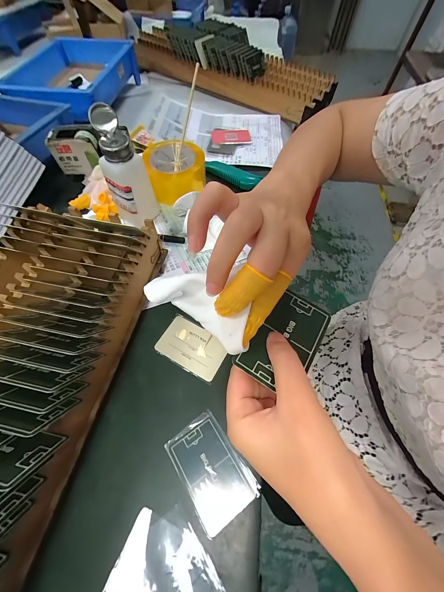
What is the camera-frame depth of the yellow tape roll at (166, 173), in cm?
43.1
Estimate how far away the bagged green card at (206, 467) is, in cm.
23.7
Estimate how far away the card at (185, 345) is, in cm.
29.9
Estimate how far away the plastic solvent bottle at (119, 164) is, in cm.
35.1
